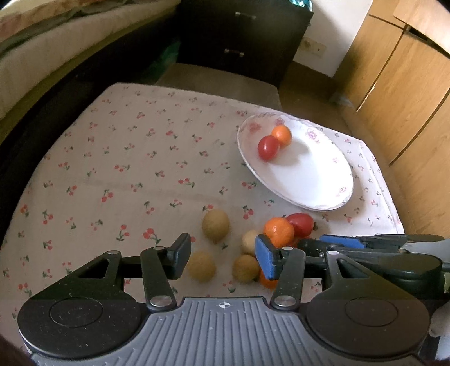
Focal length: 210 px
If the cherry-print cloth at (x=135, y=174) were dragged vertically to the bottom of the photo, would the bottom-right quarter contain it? no
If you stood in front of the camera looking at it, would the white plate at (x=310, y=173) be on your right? no
